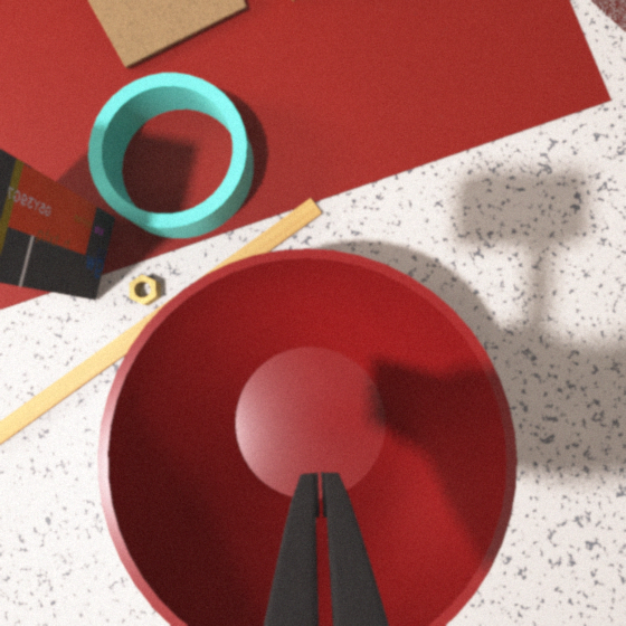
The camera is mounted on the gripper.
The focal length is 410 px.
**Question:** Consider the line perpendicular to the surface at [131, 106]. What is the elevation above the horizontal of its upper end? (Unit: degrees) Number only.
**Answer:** 1

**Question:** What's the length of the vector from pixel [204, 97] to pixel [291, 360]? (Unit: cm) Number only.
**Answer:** 16.2

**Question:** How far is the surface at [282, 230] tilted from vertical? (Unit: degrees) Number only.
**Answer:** 89

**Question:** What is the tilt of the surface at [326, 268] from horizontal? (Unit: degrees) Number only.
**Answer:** 72

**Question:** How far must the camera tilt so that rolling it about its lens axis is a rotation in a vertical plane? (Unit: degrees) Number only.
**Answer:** 86

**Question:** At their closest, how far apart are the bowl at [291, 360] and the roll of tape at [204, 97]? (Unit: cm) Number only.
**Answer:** 5.9

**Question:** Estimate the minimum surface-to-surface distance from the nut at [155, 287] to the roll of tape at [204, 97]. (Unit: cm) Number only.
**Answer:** 2.6

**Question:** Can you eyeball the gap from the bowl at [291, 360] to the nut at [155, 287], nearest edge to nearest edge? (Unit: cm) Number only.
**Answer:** 5.5

